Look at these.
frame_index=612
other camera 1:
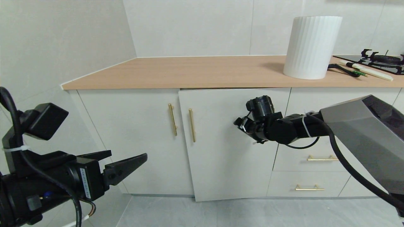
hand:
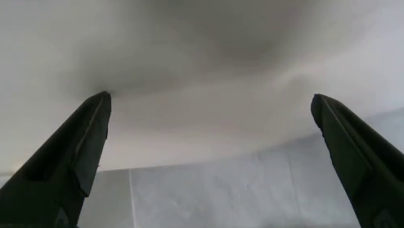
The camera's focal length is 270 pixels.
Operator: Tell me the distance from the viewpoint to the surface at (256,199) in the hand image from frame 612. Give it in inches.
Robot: 27.6 inches.
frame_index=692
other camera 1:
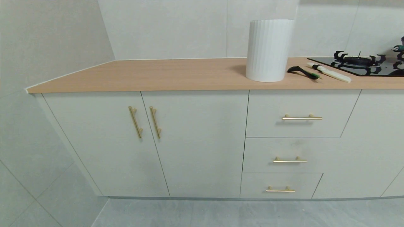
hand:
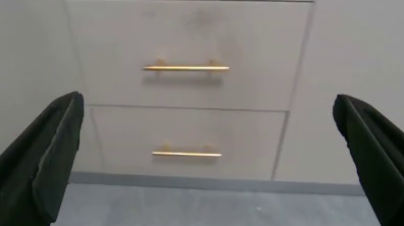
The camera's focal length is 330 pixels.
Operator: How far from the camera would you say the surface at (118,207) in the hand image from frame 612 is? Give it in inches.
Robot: 33.4 inches.
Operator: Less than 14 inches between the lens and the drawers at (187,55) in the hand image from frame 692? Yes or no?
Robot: No.
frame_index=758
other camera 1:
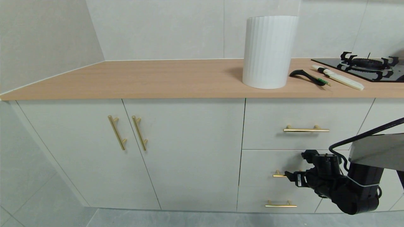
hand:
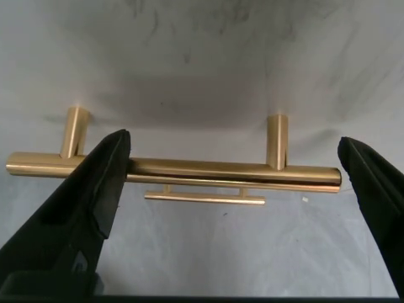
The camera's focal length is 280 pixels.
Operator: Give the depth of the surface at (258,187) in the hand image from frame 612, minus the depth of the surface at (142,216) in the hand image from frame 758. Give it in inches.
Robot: 7.9 inches.
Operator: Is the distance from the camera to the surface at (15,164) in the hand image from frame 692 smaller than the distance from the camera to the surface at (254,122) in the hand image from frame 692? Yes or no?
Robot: Yes.
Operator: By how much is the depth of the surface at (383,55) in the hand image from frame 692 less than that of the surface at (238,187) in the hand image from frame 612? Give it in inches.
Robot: 5.1 inches.
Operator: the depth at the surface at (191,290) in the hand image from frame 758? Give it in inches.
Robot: 18.6 inches.
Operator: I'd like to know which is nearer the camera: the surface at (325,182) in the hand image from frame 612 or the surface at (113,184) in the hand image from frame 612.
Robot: The surface at (325,182) in the hand image from frame 612.
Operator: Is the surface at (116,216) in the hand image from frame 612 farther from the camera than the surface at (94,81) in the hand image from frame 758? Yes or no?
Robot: Yes.
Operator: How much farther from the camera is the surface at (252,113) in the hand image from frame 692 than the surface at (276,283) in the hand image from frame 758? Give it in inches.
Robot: 9.3 inches.
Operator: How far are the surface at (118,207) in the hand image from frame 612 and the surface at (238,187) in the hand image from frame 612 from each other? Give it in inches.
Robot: 15.6 inches.
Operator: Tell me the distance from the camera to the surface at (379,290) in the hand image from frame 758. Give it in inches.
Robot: 17.9 inches.
